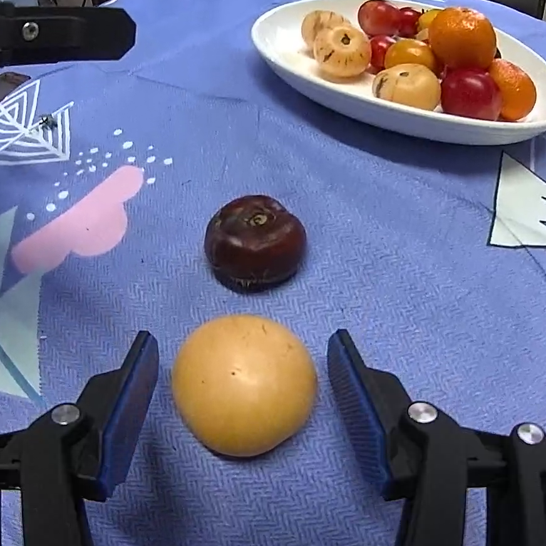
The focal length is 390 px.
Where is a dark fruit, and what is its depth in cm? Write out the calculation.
Pixel: (254, 241)
Endpoints: (208, 261), (301, 223)
Size in pixels = sqrt((301 - 208)**2 + (261 - 223)**2) = 100 px
Real size ~ 4.1 cm
Distance from the camera = focal length * real size / size in pixels = 390 * 4.1 / 100 = 16.0 cm
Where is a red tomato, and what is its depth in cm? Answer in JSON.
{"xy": [469, 94], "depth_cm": 18.6}
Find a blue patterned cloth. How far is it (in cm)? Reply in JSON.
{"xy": [525, 280], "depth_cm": 14.4}
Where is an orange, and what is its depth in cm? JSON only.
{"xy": [463, 37], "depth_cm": 18.5}
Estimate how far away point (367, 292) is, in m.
0.151
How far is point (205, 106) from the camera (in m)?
0.252
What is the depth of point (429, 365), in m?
0.128
